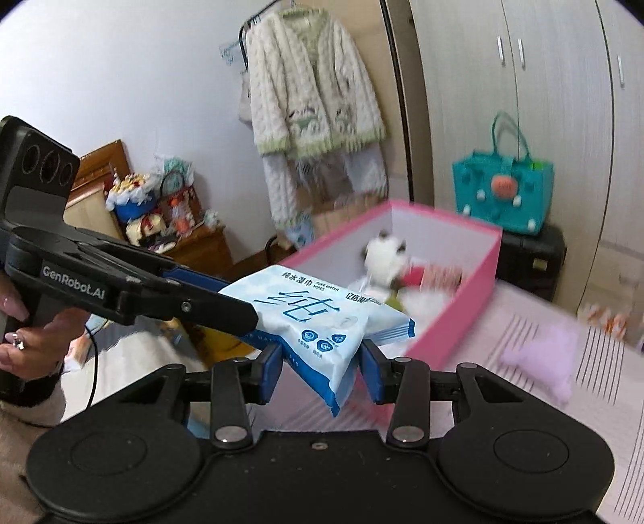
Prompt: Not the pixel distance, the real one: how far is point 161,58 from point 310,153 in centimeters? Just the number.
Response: 97.0

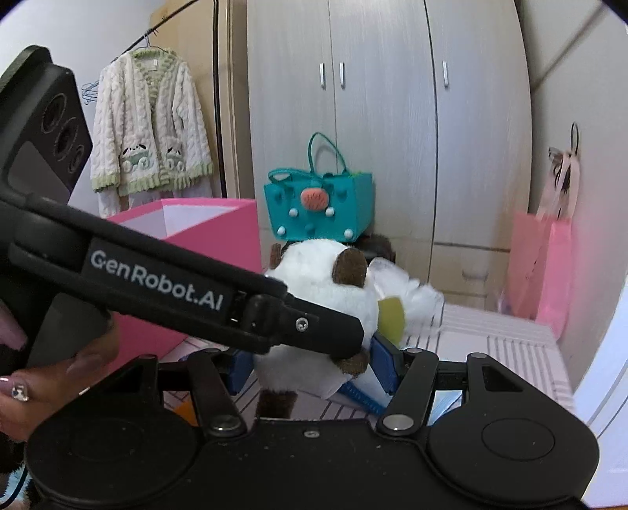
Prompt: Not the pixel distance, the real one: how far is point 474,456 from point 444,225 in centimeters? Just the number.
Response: 102.1

